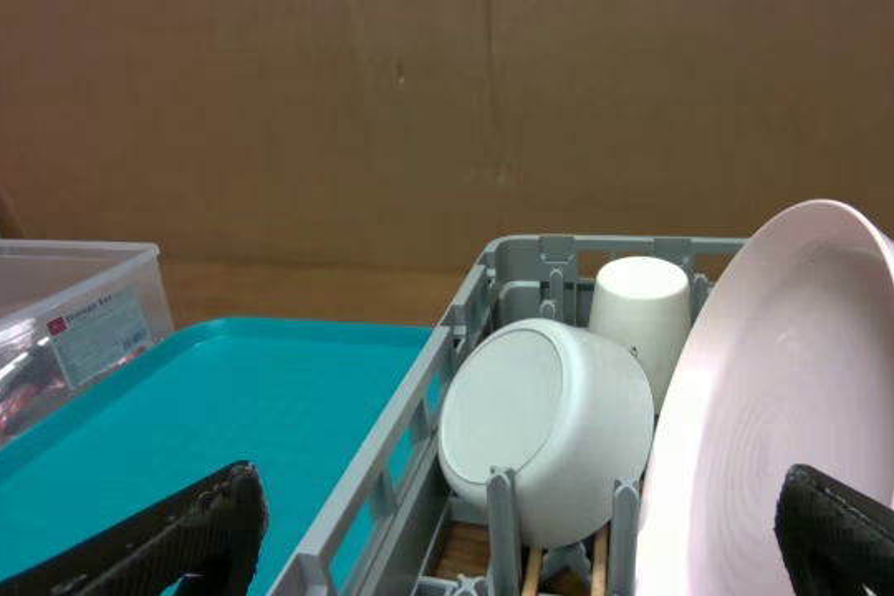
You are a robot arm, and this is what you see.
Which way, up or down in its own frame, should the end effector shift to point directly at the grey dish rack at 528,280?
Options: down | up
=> down
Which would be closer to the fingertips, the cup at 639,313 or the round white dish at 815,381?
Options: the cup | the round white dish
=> the round white dish
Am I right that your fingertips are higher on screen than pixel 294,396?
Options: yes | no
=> no
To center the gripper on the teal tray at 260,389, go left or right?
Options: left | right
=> left
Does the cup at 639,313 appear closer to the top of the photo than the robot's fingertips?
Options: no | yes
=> yes
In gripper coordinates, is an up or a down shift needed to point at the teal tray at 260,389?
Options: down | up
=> down
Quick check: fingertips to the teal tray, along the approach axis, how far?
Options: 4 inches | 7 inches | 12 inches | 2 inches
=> 12 inches
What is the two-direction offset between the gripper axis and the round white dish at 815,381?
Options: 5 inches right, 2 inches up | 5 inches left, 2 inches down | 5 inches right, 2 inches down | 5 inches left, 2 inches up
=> 5 inches right, 2 inches down
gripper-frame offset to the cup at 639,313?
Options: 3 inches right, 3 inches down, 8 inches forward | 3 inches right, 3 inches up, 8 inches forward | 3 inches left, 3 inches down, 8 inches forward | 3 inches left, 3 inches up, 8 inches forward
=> 3 inches right, 3 inches down, 8 inches forward
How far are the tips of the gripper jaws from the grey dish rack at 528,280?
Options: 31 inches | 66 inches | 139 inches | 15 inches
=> 15 inches
